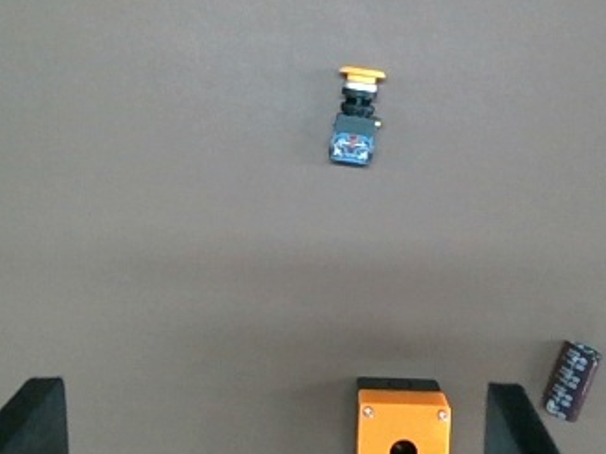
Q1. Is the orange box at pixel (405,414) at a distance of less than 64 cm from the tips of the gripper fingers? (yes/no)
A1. Yes

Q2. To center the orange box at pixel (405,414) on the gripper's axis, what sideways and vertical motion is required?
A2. Right by 7.4 cm / down by 20.1 cm

